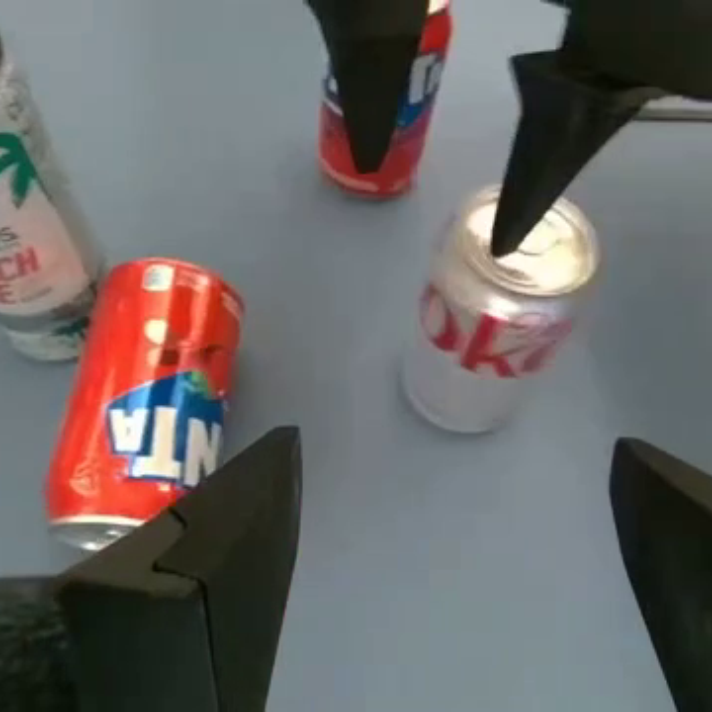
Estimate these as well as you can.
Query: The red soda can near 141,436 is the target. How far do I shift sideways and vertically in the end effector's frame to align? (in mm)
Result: 111 to the left, then 56 down
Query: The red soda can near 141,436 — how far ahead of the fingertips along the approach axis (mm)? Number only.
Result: 121
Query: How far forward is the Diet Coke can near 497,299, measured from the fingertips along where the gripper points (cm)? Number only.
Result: 13.9
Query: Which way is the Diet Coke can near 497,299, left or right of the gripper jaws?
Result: right
